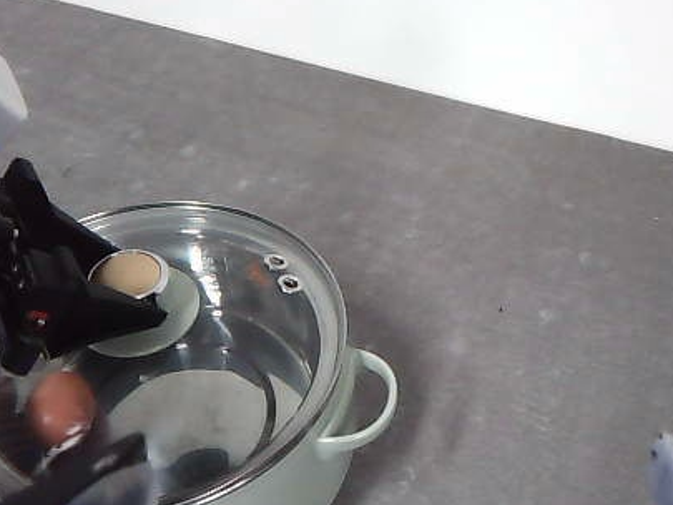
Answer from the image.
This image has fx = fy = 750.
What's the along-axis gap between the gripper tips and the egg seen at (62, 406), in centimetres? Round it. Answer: About 33 cm.
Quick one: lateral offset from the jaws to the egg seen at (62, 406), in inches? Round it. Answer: 9 in left.
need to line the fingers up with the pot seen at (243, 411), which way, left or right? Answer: Left.
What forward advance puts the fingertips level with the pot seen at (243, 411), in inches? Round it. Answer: About 14 in.
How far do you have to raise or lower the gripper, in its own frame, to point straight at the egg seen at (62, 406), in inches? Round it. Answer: 7 in down.
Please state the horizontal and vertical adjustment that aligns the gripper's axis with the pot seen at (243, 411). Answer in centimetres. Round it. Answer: 12 cm left and 19 cm down.
